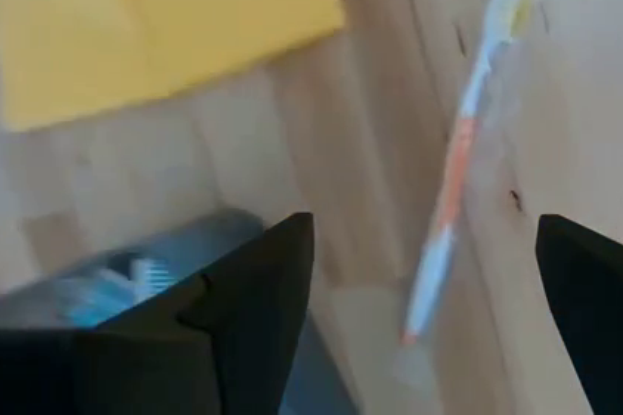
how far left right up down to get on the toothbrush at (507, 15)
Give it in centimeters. right: 4.3, up: 3.9
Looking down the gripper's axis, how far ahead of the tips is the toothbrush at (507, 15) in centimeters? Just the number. 11.6
